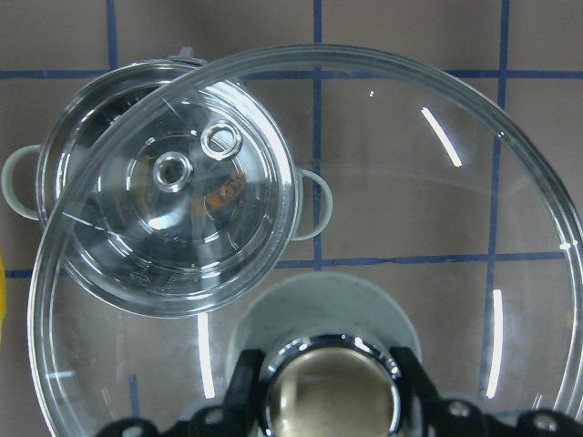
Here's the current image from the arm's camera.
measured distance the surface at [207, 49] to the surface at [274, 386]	18.0 inches.
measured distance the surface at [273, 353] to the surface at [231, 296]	11.7 inches.
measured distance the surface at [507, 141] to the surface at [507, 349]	19.7 inches.
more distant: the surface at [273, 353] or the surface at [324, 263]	The surface at [324, 263].
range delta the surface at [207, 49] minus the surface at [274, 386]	14.6 inches.
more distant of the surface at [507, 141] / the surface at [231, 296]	The surface at [231, 296].
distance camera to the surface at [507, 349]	23.1 inches.
